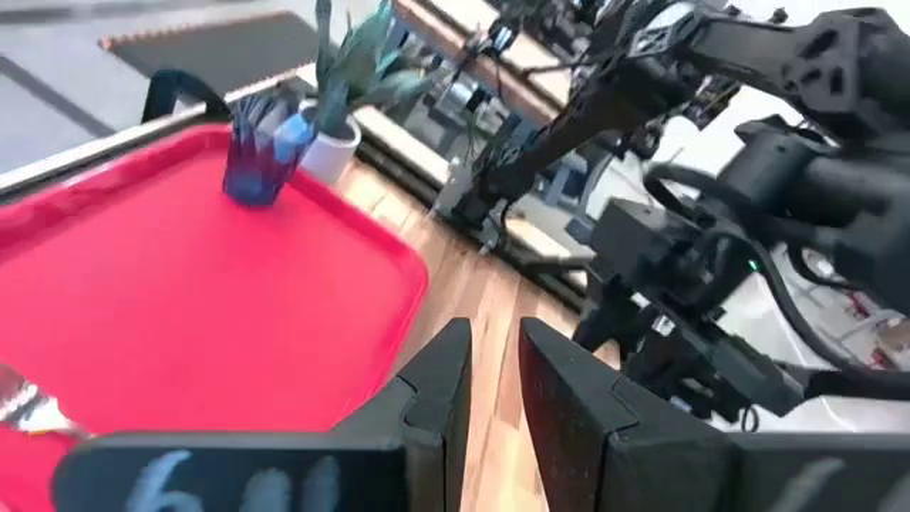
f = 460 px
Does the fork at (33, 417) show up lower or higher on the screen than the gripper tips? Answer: In the picture, the fork at (33, 417) appears lower than the gripper tips.
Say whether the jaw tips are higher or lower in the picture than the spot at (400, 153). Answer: In the picture, the jaw tips appear lower than the spot at (400, 153).
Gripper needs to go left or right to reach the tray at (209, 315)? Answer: Left.
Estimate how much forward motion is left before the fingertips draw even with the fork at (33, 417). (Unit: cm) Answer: The fork at (33, 417): 16.3 centimetres.
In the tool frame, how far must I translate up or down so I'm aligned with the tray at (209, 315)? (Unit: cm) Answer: You'd move 14.6 centimetres down.
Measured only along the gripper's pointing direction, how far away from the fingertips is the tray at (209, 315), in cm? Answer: 30.1 centimetres from the fingertips.
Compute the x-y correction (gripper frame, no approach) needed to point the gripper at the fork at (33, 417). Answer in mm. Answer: Move 306 millimetres to the left and 156 millimetres down.
